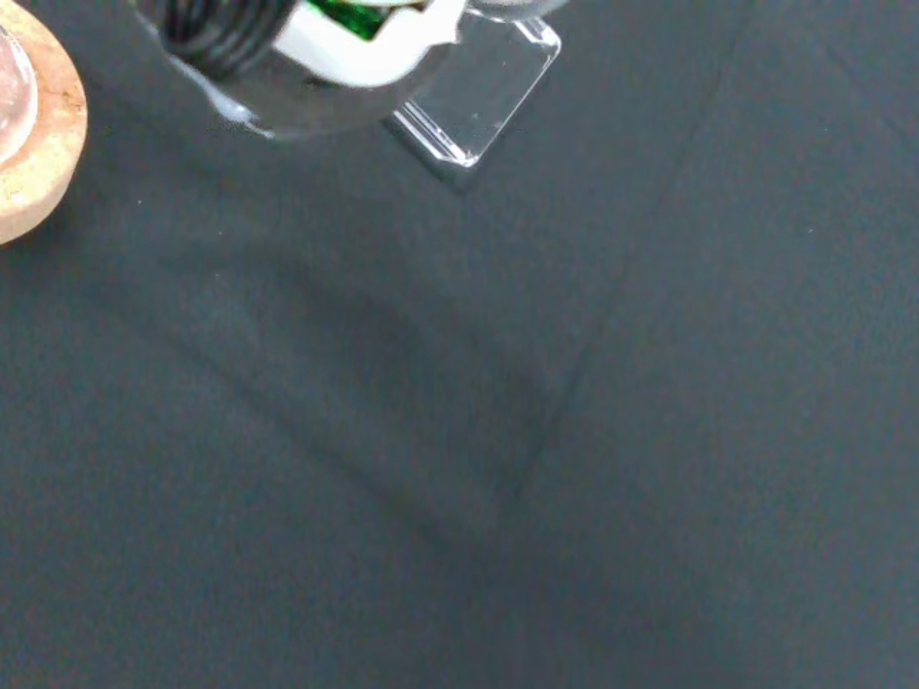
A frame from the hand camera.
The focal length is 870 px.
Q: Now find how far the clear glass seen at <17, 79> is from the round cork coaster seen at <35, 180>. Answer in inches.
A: My estimate is 1.1 inches.
